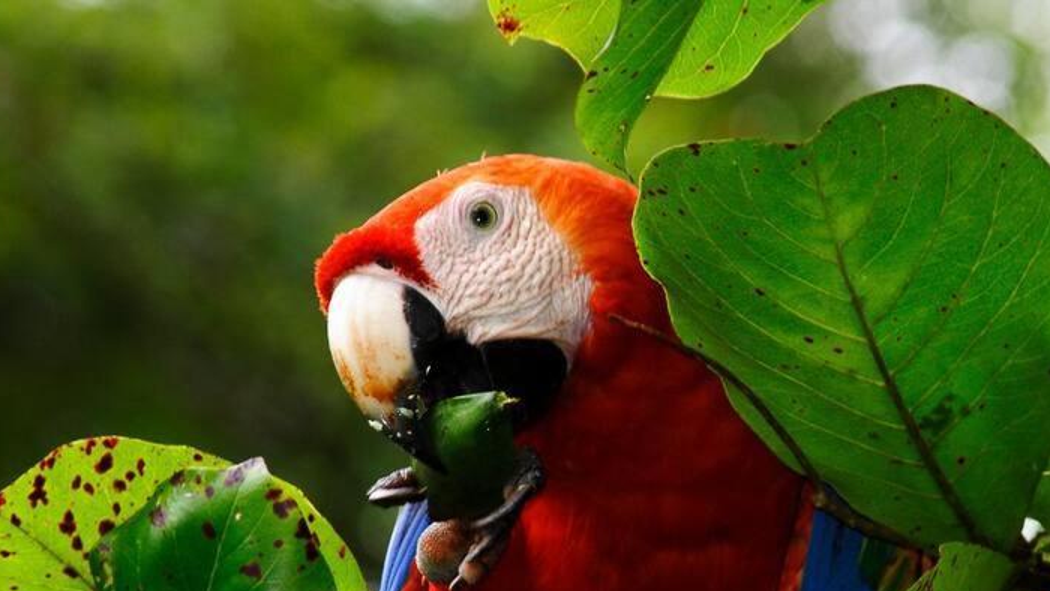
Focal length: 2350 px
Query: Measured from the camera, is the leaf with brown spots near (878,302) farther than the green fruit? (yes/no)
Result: No.
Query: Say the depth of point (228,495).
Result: 77.2 centimetres.
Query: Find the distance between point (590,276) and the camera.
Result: 114.5 centimetres.
